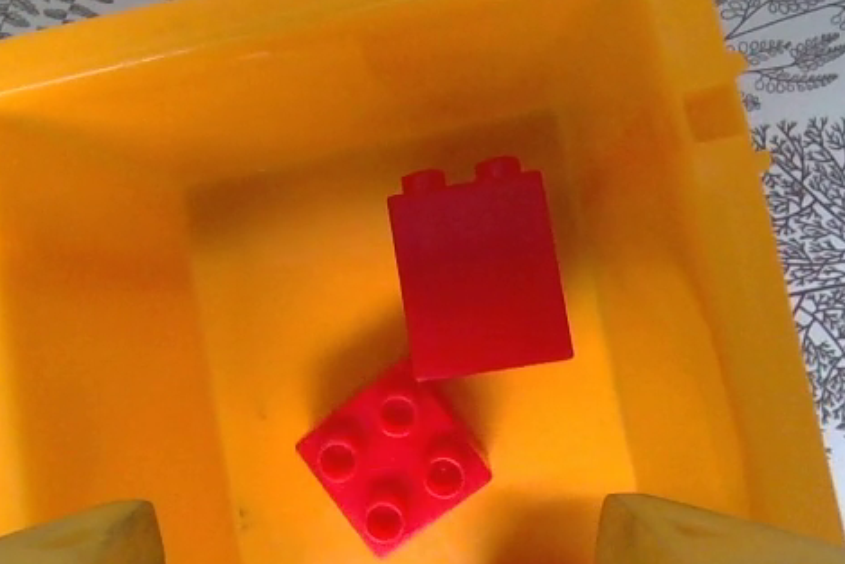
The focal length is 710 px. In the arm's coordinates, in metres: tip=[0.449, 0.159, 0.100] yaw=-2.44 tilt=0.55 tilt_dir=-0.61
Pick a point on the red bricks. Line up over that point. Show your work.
Red bricks: pixel (395, 465)
Spot straight below the gripper: (418, 453)
Error right in the picture ≈ -0.006 m
Error up in the picture ≈ -0.002 m
Picture right, in the arm's axes = (cos(yaw), sin(yaw)) = (cos(-2.44), sin(-2.44)) = (-0.764, -0.645)
Picture up, in the arm's axes = (-sin(yaw), cos(yaw)) = (0.645, -0.764)
Move = error right * picture right + error up * picture up = -0.006 * (-0.764, -0.645) + (-0.002) * (0.645, -0.764) = (0.003, 0.005) m
New position = tip + move = (0.449, 0.159) + (0.003, 0.005) = (0.452, 0.164) m
Distance to move = sqrt(0.003^2 + 0.005^2) = 0.006 m
Lined up already (within 0.02 m)? 0.006 < 0.02, so yes
